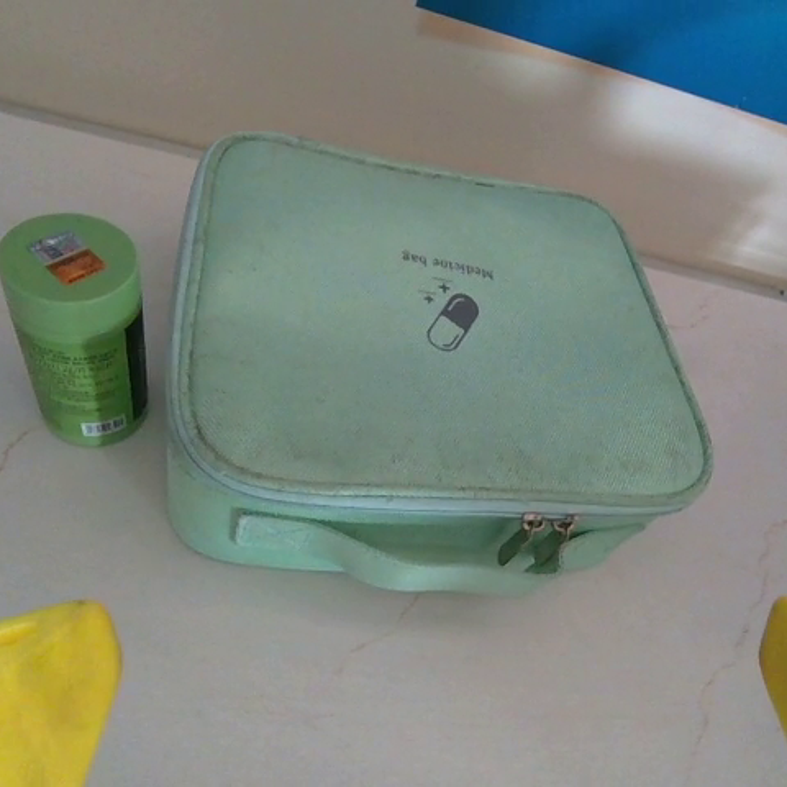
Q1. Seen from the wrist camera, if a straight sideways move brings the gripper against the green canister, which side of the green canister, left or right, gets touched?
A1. right

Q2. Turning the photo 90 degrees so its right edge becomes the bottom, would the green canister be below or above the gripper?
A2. above

